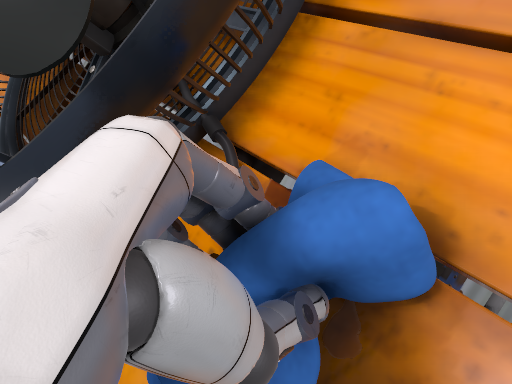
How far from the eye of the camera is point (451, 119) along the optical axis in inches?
7.80

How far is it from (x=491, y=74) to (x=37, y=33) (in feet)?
0.736

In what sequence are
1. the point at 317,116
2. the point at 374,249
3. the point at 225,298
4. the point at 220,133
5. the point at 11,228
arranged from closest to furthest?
the point at 11,228 < the point at 225,298 < the point at 374,249 < the point at 317,116 < the point at 220,133

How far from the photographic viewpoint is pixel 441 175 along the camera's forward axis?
192mm

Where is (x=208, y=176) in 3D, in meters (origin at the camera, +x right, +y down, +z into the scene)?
(-0.016, -0.005, 0.156)

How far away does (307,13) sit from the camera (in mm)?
299

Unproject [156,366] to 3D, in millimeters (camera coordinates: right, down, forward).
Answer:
(-22, 38, 102)

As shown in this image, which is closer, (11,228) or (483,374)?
(11,228)

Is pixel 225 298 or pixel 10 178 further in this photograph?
pixel 10 178

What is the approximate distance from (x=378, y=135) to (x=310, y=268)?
0.087m

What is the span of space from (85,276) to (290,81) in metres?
0.205

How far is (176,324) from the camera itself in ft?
0.321

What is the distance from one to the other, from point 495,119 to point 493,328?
8.1 cm

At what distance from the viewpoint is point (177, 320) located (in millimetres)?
98

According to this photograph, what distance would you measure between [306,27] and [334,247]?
0.167 m

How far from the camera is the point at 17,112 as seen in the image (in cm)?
48.2

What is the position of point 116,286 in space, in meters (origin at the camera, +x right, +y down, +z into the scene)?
(-0.026, 0.018, 0.088)

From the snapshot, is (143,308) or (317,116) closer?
(143,308)

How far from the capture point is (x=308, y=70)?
0.855 feet

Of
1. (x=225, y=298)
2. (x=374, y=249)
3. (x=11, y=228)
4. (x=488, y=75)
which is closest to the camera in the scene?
(x=11, y=228)

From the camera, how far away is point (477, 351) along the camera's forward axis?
0.161m

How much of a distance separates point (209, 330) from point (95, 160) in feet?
0.156

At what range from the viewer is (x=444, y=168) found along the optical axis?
192 millimetres
